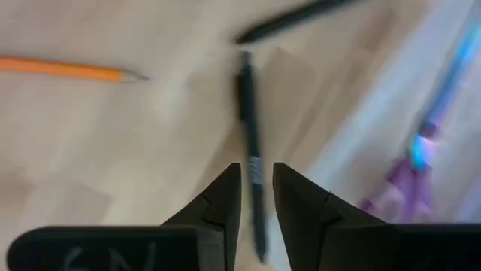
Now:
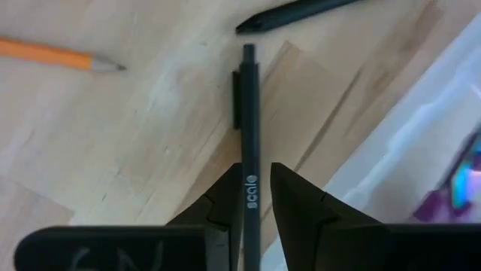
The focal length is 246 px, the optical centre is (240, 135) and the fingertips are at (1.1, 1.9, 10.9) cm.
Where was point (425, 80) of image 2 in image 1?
[385, 72]
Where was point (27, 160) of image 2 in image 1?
[72, 160]
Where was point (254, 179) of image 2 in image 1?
[257, 160]
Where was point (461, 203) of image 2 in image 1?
[419, 165]
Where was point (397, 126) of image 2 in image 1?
[366, 110]
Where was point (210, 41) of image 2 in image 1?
[215, 52]
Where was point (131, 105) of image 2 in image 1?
[153, 109]
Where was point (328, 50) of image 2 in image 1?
[310, 51]
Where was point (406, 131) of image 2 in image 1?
[373, 113]
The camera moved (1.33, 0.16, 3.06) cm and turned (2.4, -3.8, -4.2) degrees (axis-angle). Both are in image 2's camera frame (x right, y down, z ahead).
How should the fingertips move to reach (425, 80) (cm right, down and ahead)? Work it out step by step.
Match in image 1: (385, 72)
Lens distortion: small
Without the rotation = (385, 72) rotated by (-2.4, 3.8, 4.2) degrees = (411, 92)
Disparity in x = 411 − 425 = -14 px
Pixels from centre = 411 − 240 = 171 px
Depth = (focal length × move right − pixels from centre × move ahead) / disparity = (246 × 1.33 − 171 × 3.06) / (-14) = (327.18 − 523.26) / (-14) = -196.08 / (-14) = 14.0 cm
Right of the camera ≈ 10.7 cm
Down from the camera ≈ -3.2 cm
From the fingertips = (right, down, depth) − fingertips = (10.7, -3.2, 14.0) − (1.1, 1.9, 10.9) = (9.6, -5.1, 3.1) cm
Would closing now pinch that exact spot? no
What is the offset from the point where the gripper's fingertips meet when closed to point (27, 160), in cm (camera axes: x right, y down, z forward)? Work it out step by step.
Match in image 1: (72, 160)
Lens distortion: small
Without the rotation = (72, 160) rotated by (-2.4, 3.8, 4.2) degrees = (93, 158)
Disparity in x = 93 − 27 = 66 px
Pixels from centre = 93 − 240 = -147 px
Depth = (focal length × move right − pixels from centre × move ahead) / disparity = (246 × 1.33 − (-147) × 3.06) / 66 = (327.18 − (-449.82)) / 66 = 777 / 66 = 11.8 cm
Right of the camera ≈ -10.4 cm
Down from the camera ≈ 1.2 cm
From the fingertips = (right, down, depth) − fingertips = (-10.4, 1.2, 11.8) − (1.1, 1.9, 10.9) = (-11.5, -0.7, 0.9) cm
Would closing now pinch that exact spot? no
